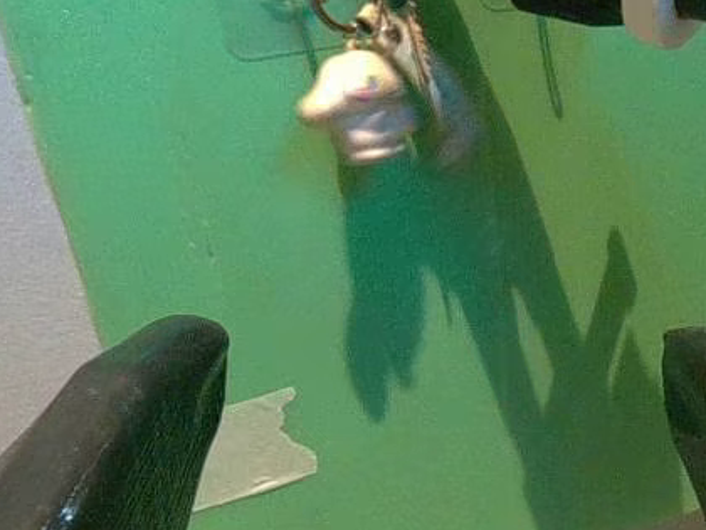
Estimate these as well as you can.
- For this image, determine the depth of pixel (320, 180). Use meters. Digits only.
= 0.249
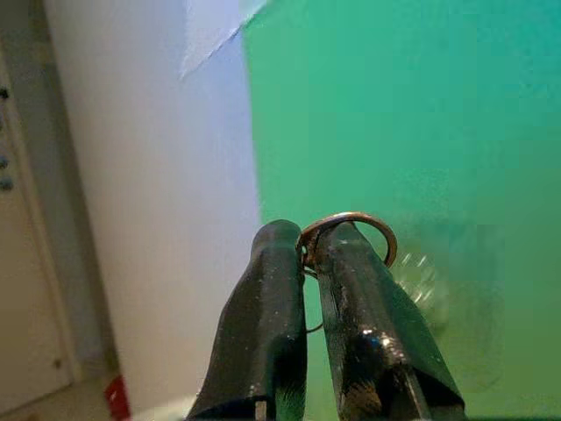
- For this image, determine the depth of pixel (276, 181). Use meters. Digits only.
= 0.179
